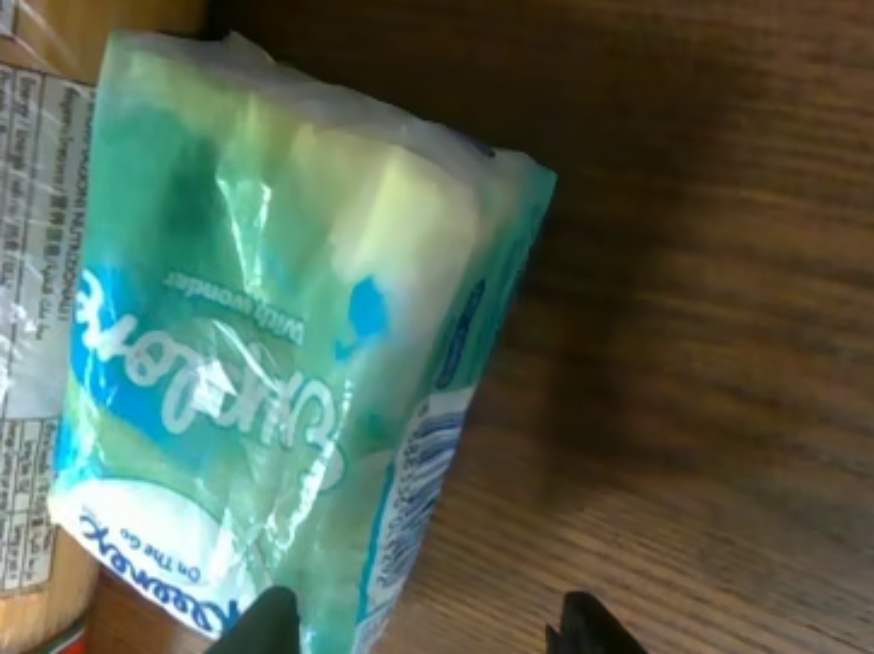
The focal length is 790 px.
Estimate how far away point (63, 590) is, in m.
0.13
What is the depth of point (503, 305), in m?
0.10
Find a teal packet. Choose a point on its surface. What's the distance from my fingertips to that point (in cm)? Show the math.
Where the fingertips would meet: at (421, 629), depth ≈ 9.5 cm
Teal packet: at (315, 228), depth ≈ 8.5 cm
Ahead = object depth - fingertip depth = 8.5 - 9.5 = -1.0 cm
Right of the fingertips ≈ -1.1 cm
Down from the fingertips ≈ -4.7 cm
Straight-line distance = sqrt(ahead^2 + right^2 + down^2) = sqrt((-1.0)^2 + (-1.1)^2 + (-4.7)^2) = 4.9 cm
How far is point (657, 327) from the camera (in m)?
0.10
